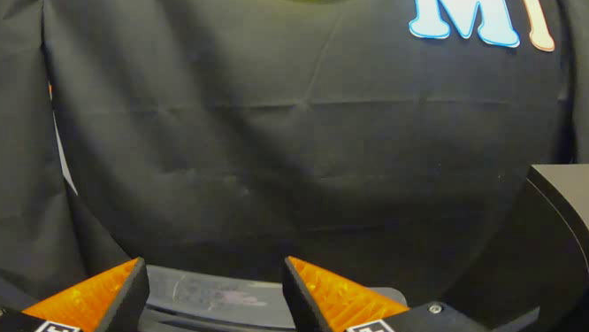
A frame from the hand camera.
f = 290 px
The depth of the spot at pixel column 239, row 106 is 61.4 centimetres.
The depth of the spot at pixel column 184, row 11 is 50.1 centimetres.
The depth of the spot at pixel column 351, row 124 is 67.5 centimetres.
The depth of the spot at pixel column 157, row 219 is 66.6 centimetres.
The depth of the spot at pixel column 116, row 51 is 48.0 centimetres.
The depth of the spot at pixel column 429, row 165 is 73.8 centimetres.
